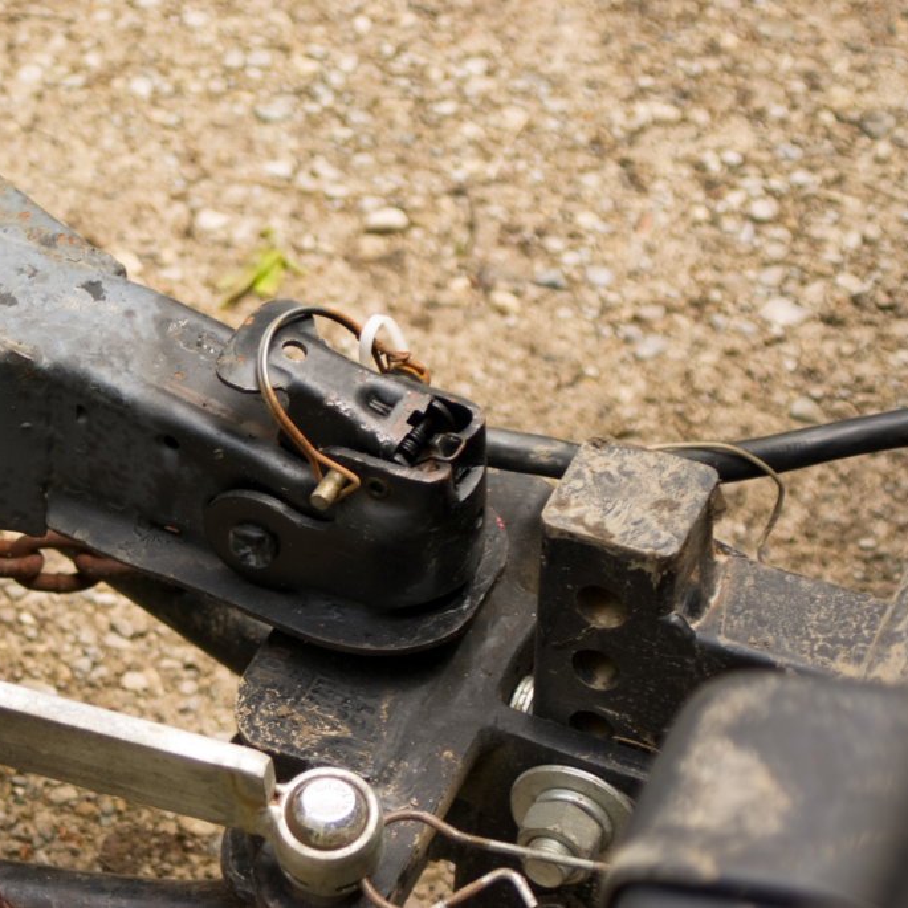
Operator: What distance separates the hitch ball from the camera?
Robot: 30.3 inches
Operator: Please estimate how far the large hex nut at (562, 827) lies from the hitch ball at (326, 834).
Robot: 5.1 inches
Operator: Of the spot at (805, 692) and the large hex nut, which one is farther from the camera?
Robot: the large hex nut
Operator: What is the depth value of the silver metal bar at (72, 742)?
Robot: 31.0 inches
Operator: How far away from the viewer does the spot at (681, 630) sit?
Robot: 32.4 inches
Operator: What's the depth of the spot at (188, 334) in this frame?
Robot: 35.7 inches
